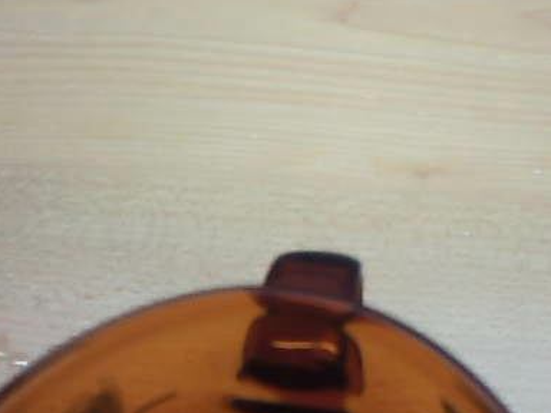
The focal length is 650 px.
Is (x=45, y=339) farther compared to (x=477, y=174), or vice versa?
(x=477, y=174)

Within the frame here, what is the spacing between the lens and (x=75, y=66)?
21.0cm

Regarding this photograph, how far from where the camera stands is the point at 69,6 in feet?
0.770

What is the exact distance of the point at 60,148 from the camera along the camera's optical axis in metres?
0.184

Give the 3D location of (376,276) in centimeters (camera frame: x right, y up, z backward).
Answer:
(2.3, -1.6, -14.8)

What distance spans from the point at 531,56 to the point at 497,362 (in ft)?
0.366

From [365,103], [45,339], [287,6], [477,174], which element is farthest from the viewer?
[287,6]

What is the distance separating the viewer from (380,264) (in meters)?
0.150

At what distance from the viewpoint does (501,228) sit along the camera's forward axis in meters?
0.155

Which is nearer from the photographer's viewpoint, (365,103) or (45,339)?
(45,339)

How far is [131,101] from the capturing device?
196 millimetres

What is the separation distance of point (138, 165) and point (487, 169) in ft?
0.304

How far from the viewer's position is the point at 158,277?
0.153m

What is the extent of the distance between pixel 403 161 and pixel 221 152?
0.162 ft

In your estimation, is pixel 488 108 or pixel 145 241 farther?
pixel 488 108

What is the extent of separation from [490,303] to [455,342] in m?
0.013

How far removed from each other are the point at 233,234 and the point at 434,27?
108 millimetres

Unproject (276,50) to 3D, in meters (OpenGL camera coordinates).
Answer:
(0.000, 0.051, -0.210)

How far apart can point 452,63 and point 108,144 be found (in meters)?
0.107

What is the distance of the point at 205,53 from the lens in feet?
0.693

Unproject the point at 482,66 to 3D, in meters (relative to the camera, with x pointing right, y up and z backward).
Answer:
(0.065, 0.044, -0.198)

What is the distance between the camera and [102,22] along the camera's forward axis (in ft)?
0.744

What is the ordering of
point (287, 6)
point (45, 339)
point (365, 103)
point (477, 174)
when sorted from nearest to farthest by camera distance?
point (45, 339), point (477, 174), point (365, 103), point (287, 6)
